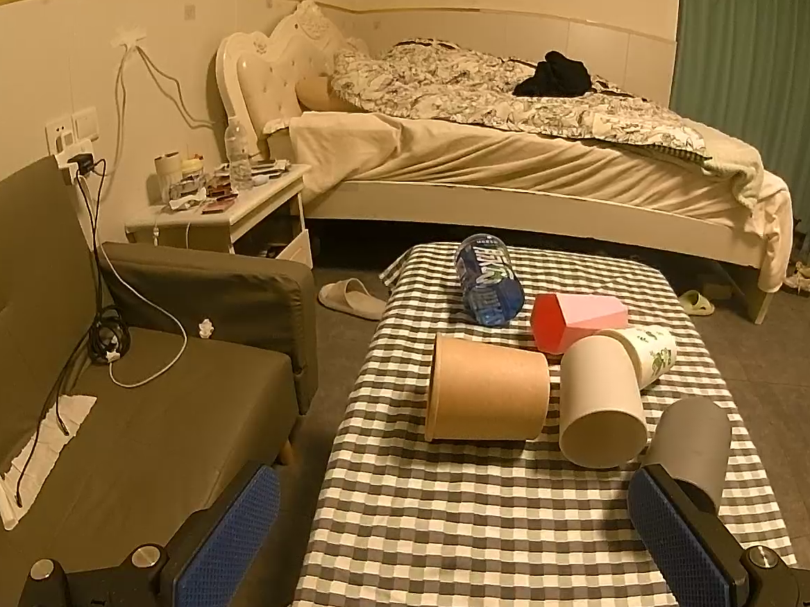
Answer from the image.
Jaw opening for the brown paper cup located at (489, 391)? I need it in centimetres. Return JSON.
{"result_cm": 9.1}
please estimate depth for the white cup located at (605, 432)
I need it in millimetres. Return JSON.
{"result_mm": 306}
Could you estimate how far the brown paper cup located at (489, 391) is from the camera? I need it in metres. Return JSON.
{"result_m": 0.309}
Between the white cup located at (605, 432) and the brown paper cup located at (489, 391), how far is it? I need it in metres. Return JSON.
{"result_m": 0.095}
